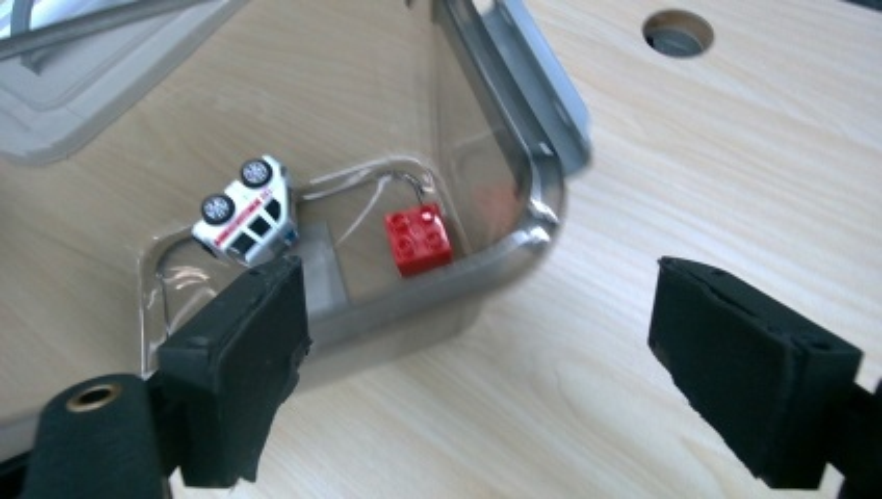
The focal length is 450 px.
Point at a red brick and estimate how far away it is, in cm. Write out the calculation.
Pixel: (417, 240)
Endpoints: (390, 249), (443, 231)
Size in pixels = √((443 - 390)² + (249 - 231)²) = 56 px
Actual size ≈ 3.1 cm
Distance = focal length × actual size / size in pixels = 450 × 3.1 / 56 = 24.9 cm
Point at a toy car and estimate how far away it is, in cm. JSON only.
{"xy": [242, 213], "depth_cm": 24.0}
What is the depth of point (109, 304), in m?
0.274
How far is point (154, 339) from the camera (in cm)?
26.2
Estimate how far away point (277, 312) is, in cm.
8.2
